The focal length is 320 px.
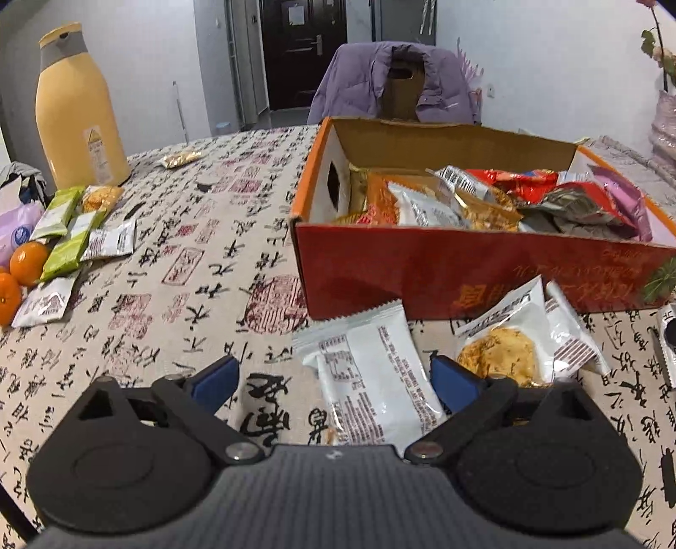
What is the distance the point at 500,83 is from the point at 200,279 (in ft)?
6.044

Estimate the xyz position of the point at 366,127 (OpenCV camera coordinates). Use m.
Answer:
(0.034, -0.168, 0.315)

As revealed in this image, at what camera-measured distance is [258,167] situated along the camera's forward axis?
0.386m

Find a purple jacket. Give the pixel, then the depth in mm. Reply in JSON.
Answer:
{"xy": [358, 81], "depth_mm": 919}

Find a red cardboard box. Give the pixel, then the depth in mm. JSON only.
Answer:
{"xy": [465, 270], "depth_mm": 156}

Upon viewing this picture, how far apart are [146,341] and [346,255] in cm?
14.4

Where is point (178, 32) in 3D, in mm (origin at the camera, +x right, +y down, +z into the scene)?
(-1246, -1970, 1666)

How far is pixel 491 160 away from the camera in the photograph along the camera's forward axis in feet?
1.066

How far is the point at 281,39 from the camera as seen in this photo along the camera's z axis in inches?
133.11

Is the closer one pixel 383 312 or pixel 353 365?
pixel 353 365

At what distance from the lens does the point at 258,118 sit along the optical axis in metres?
3.671

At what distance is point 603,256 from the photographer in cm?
14.0

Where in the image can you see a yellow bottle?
[76, 110]

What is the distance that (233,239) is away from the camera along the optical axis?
0.871 feet

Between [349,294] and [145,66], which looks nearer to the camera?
[349,294]

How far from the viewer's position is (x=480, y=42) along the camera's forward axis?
1389 mm

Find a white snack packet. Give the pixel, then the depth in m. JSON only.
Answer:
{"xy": [372, 372], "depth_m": 0.145}

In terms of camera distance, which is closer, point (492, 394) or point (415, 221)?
point (492, 394)

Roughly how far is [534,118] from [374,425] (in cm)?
154.6

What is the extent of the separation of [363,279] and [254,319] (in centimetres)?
7.7

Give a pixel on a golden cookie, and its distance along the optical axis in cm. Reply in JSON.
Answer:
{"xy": [503, 351], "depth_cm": 13.0}

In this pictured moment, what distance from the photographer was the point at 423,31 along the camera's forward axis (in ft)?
6.829
